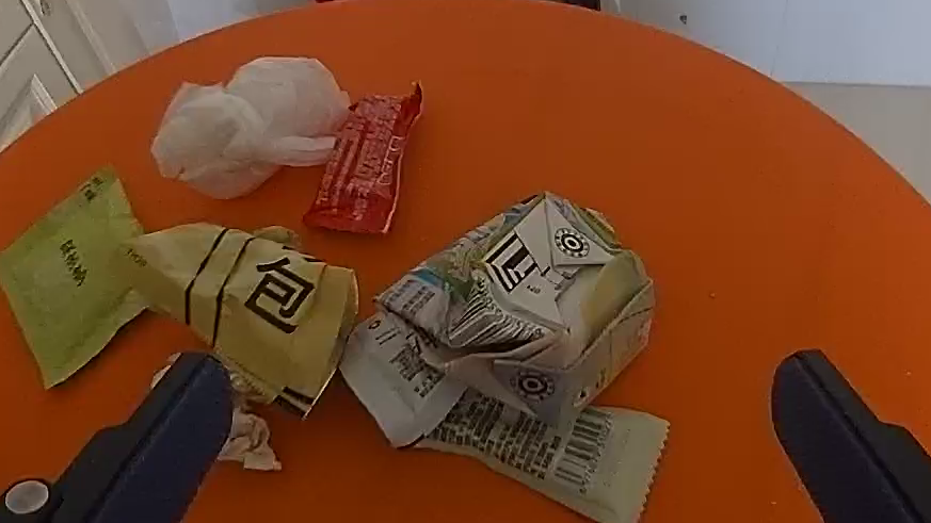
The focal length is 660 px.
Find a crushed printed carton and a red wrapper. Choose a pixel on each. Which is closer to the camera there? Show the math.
Crushed printed carton: pixel (520, 309), depth ≈ 16.9 cm
Red wrapper: pixel (367, 160), depth ≈ 24.9 cm
Depths: 16.9 < 24.9
Answer: crushed printed carton
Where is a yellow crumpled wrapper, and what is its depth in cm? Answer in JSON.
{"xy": [256, 305], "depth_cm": 17.9}
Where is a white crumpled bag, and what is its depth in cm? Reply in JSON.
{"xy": [251, 124], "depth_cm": 23.3}
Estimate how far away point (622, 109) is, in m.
0.266
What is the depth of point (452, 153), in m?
0.257
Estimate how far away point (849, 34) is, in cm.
109.4
